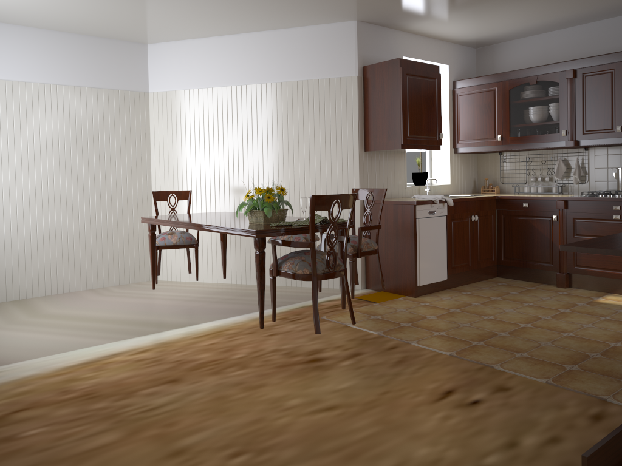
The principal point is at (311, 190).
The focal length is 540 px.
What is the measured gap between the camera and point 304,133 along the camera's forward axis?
198 inches

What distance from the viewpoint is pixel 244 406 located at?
2.46 meters

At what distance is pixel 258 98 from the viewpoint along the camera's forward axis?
17.0 ft

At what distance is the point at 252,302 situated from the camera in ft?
14.8

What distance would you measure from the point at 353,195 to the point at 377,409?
3.71 ft

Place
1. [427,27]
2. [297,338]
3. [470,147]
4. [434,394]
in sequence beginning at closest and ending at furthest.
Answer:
[434,394]
[297,338]
[427,27]
[470,147]

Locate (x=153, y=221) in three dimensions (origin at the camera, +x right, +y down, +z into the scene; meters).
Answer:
(-1.14, 0.23, 3.90)

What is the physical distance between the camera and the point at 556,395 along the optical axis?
8.22 ft

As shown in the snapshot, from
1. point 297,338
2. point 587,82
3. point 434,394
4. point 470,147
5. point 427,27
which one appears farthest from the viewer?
point 470,147

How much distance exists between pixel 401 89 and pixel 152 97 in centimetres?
260

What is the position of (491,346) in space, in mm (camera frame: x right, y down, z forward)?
(1072, 934, 3196)

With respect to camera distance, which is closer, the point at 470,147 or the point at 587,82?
the point at 587,82

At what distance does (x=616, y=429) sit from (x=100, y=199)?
183 inches

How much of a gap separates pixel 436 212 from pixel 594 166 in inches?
67.8

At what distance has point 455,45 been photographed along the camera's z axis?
5809 mm

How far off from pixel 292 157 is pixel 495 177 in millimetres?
2371

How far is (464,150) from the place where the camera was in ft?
18.7

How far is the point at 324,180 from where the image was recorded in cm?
499

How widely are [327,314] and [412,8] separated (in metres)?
2.63

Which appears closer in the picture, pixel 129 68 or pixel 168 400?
pixel 168 400

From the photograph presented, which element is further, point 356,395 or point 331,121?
point 331,121

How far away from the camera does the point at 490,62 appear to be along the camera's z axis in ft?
19.4

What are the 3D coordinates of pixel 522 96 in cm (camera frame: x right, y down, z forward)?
(203, -90, 517)
